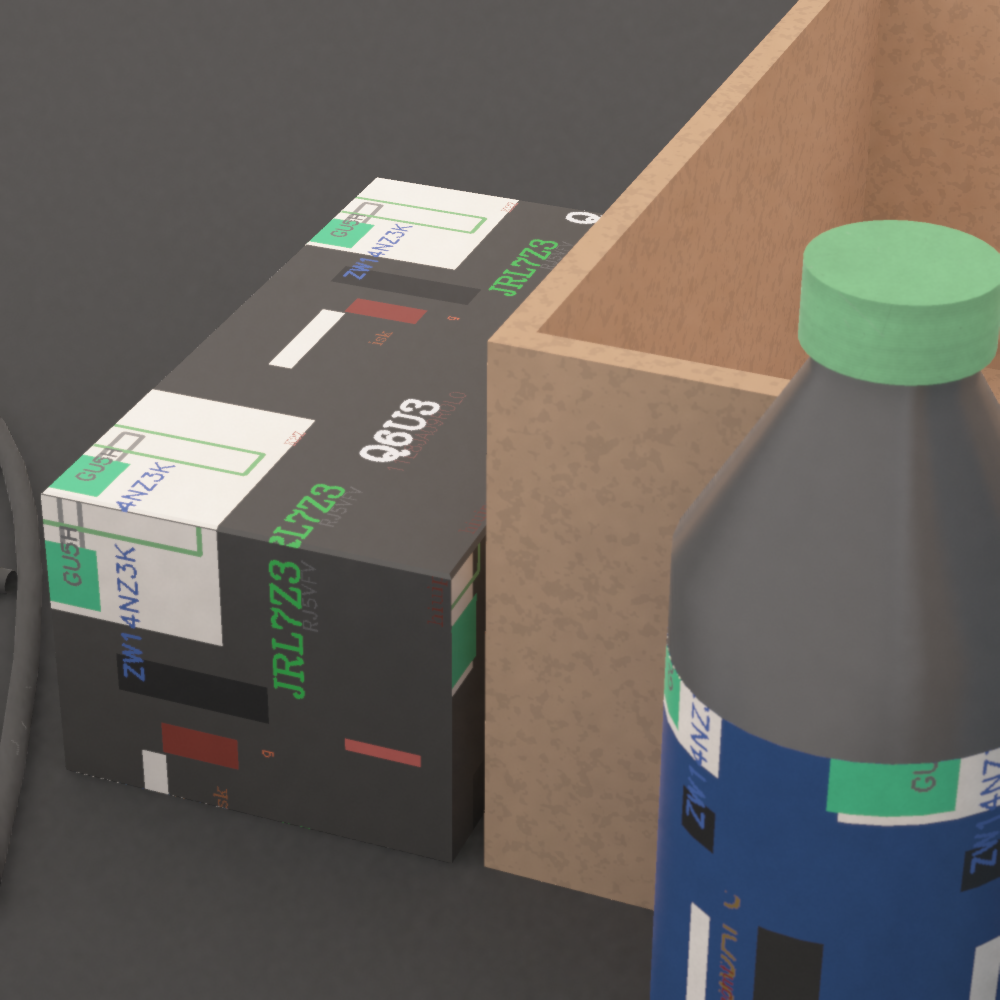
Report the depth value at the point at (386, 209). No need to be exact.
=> Approximately 657 mm
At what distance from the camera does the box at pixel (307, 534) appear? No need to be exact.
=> Approximately 522 mm
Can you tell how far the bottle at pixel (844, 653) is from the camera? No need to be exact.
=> Approximately 396 mm
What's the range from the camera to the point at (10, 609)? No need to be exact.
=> Approximately 627 mm
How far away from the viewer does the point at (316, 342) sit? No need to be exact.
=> Approximately 594 mm
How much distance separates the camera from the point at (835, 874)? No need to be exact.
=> Approximately 415 mm
